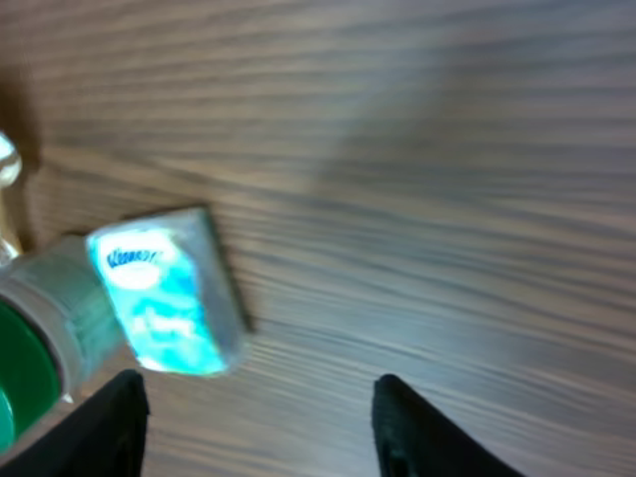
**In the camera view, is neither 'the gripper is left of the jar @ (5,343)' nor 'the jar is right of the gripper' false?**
no

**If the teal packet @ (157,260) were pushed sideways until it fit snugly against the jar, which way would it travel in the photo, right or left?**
left

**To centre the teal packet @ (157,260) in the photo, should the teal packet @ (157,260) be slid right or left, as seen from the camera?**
right

